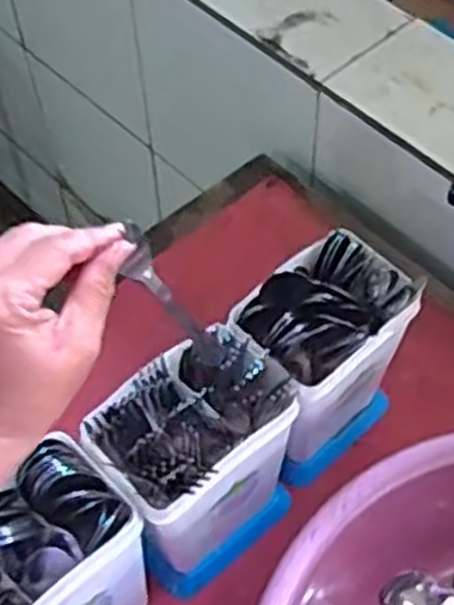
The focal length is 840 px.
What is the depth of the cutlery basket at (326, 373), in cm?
65.0
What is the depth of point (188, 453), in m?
0.56
